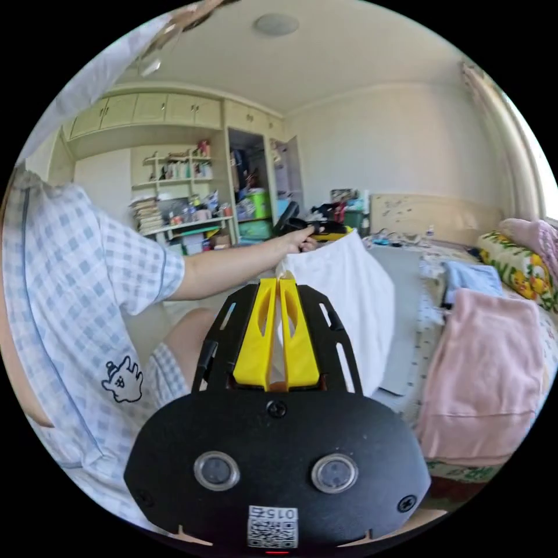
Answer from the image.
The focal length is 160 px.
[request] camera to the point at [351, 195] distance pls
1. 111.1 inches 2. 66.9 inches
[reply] 1
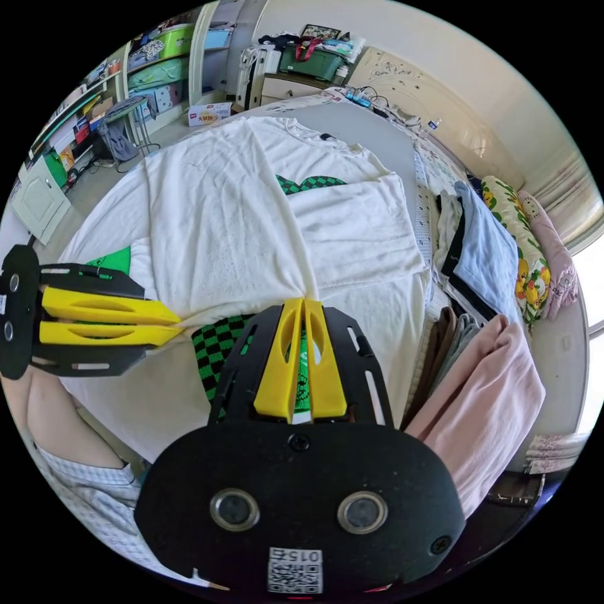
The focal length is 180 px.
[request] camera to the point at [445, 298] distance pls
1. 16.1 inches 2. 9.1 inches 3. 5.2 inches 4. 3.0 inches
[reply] 1
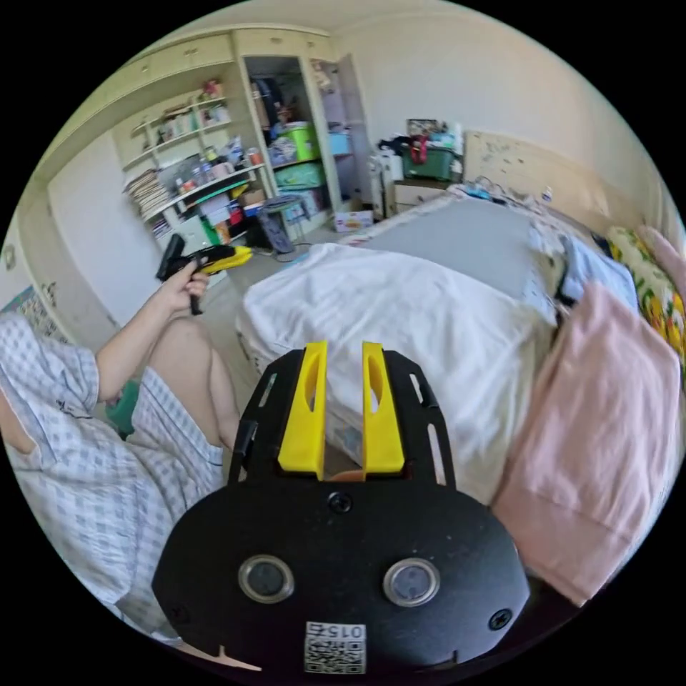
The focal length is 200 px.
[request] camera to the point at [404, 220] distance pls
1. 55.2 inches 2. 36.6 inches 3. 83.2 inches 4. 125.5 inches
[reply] 2
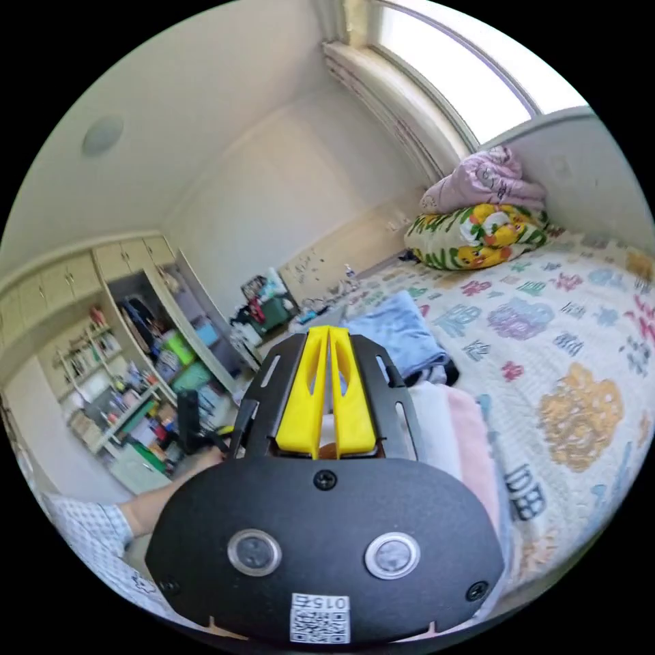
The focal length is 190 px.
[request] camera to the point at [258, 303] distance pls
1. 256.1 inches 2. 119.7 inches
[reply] 2
